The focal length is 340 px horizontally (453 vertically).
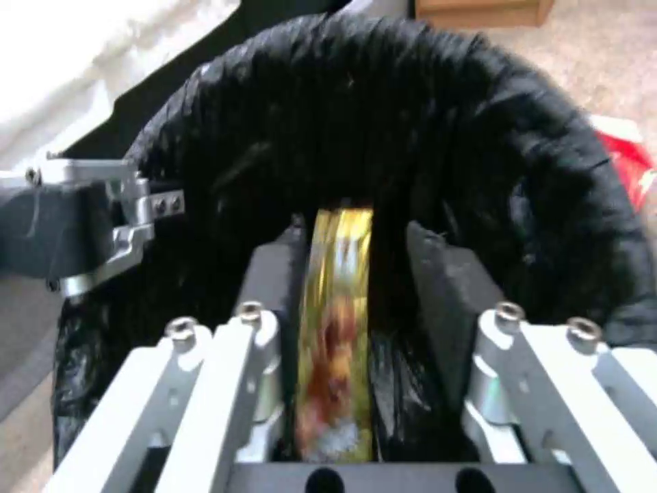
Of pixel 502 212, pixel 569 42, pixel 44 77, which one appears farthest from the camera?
pixel 569 42

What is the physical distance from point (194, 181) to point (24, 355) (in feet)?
1.915

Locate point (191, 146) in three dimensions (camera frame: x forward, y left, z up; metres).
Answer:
(0.200, 0.083, 0.046)

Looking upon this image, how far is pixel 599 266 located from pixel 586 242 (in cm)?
1.1

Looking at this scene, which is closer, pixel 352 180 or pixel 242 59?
pixel 242 59

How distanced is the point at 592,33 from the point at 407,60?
0.995 m

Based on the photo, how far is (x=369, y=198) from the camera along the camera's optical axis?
0.255 metres

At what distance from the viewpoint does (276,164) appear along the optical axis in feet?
0.771

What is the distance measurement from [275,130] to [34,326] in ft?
1.963

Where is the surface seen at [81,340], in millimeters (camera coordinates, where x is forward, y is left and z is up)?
(148, 111, -31)

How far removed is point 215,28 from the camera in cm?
62.5

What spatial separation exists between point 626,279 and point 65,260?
22.5 cm

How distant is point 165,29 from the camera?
541 millimetres

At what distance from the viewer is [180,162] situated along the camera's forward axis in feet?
0.651

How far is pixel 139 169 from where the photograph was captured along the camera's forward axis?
0.601 ft

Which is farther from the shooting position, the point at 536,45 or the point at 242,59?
the point at 536,45

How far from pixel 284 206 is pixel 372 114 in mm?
82

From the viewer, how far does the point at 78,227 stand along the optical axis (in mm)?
131

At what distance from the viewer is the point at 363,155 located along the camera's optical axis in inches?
9.47

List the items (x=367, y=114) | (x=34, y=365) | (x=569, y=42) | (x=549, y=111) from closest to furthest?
(x=549, y=111) → (x=367, y=114) → (x=34, y=365) → (x=569, y=42)

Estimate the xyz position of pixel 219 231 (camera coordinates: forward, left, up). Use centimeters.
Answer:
(22.6, 7.5, 0.8)

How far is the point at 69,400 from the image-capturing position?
0.142 metres

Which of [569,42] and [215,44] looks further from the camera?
[569,42]
